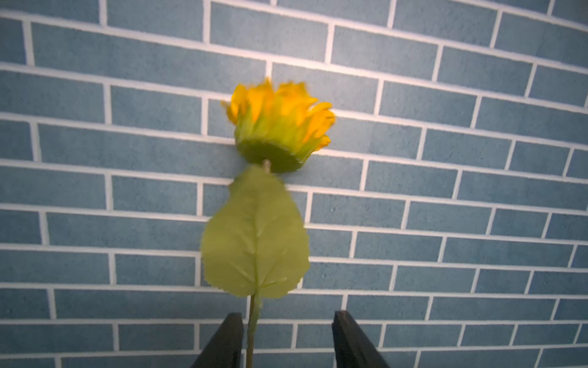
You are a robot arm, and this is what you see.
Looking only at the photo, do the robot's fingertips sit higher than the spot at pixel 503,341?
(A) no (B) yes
B
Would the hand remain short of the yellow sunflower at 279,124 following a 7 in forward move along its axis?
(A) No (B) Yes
A
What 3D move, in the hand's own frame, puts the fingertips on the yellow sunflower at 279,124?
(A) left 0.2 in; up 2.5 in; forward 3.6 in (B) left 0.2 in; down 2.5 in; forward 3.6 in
A
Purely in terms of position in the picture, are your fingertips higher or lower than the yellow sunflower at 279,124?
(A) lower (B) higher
A
